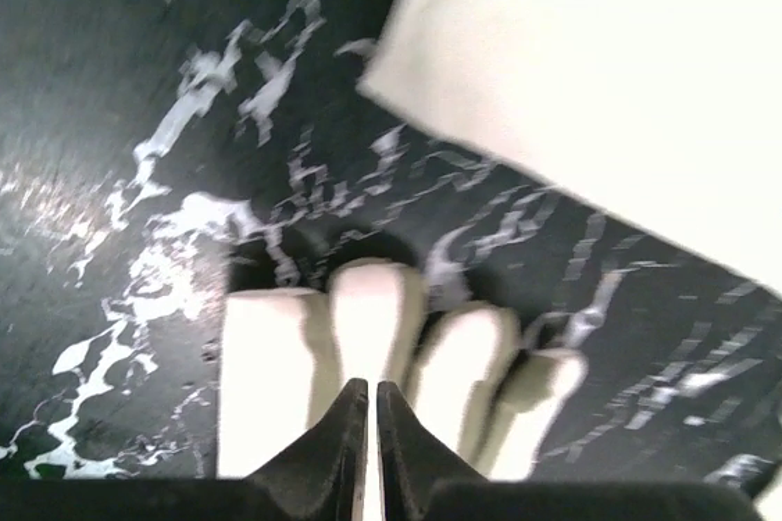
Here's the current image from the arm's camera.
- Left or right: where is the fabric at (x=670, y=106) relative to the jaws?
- Right, judging by the image.
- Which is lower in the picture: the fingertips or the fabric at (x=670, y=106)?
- In the picture, the fingertips appear lower than the fabric at (x=670, y=106).
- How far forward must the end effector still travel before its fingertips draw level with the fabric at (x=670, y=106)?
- Something like 2.9 in.
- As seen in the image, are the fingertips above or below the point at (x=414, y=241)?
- In the image, the fingertips are below the point at (x=414, y=241).
